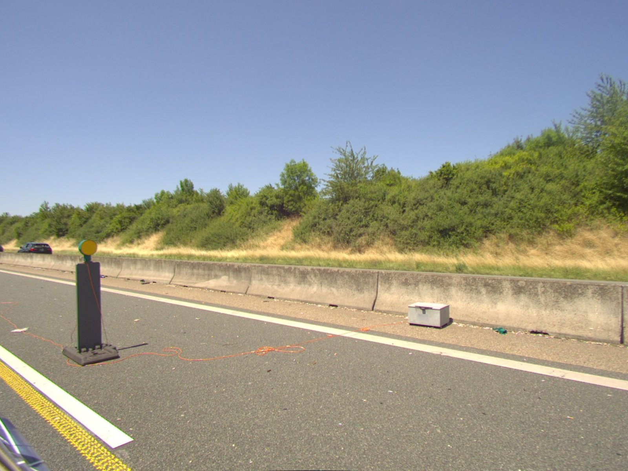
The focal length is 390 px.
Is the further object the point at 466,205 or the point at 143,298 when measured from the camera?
the point at 466,205

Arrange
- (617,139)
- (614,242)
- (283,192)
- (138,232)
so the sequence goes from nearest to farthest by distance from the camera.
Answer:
(614,242) → (617,139) → (283,192) → (138,232)

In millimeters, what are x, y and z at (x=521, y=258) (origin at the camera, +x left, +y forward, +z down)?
(-11993, 22669, 1312)

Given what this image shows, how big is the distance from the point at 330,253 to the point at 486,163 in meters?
14.8

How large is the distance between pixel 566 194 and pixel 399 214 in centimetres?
1227

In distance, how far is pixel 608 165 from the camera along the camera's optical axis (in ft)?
80.9

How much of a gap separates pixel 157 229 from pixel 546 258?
56.3m

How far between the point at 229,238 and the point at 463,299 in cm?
3974

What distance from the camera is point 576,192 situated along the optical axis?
26.7 metres

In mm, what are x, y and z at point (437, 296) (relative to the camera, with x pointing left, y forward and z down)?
(-2265, 7165, 1076)

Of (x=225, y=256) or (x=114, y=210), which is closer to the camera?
(x=225, y=256)

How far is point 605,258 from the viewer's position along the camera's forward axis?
72.0 ft

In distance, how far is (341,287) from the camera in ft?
28.3

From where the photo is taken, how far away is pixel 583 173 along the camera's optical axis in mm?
26752

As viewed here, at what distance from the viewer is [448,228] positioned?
1107 inches

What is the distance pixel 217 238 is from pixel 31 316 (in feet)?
127

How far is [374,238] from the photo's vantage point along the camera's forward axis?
33307 millimetres

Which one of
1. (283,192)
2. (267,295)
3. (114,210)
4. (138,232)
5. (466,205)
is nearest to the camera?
(267,295)

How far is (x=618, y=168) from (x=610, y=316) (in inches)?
926

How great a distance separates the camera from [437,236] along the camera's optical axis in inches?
1124

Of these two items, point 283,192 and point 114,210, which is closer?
point 283,192

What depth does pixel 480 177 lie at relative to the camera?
99.3 ft

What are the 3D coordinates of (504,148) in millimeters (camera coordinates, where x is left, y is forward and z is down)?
(-21311, 43703, -9484)
